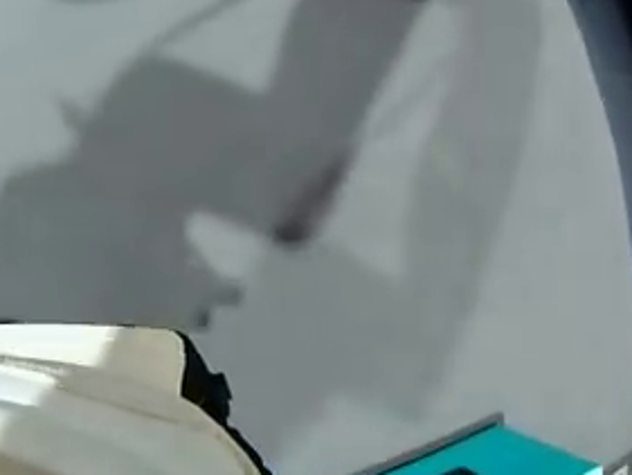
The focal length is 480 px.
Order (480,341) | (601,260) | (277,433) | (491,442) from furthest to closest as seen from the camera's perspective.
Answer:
(601,260), (480,341), (491,442), (277,433)

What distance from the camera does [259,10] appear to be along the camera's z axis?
1.274 ft

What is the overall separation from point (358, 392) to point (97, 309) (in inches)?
8.85

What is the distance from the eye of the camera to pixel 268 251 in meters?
0.374

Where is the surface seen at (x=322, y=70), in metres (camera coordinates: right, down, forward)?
(0.007, -0.147, 0.402)

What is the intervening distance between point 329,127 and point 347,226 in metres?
0.086

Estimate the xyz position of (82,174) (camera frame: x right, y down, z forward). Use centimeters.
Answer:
(-17.7, -5.3, 33.2)

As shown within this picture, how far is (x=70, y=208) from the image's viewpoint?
0.328m

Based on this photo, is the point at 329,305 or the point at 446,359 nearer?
the point at 329,305

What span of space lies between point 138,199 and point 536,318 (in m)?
0.400

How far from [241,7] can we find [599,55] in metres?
0.478

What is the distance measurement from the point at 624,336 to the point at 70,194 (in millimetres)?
633

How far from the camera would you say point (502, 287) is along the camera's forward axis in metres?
0.447

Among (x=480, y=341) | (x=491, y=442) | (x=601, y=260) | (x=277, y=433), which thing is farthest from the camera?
(x=601, y=260)

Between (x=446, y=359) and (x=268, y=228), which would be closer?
(x=268, y=228)

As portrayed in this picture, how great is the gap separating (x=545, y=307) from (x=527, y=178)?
137 mm

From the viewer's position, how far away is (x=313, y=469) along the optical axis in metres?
0.371

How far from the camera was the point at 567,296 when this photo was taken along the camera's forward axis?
0.479 metres

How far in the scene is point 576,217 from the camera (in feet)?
1.616

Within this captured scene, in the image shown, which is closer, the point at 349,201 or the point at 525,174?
the point at 349,201

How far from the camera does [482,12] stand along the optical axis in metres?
0.471

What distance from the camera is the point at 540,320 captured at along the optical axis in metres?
0.462

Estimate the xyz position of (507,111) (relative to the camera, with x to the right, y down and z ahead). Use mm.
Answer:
(201, -139, 467)
